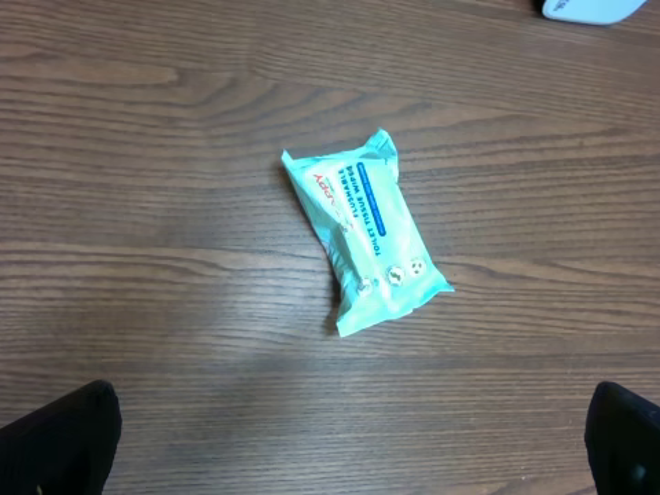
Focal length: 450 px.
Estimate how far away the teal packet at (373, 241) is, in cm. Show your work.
True span ≈ 11.3 cm
Edges: (344, 152), (398, 316)
Apparent span = √((398 − 344)² + (316 − 152)²) = 173 px
Distance = focal length × true span / apparent span = 450 × 11.3 / 173 = 29.4 cm
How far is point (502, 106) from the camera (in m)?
0.361
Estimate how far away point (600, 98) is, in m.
0.387
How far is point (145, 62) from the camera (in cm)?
29.7
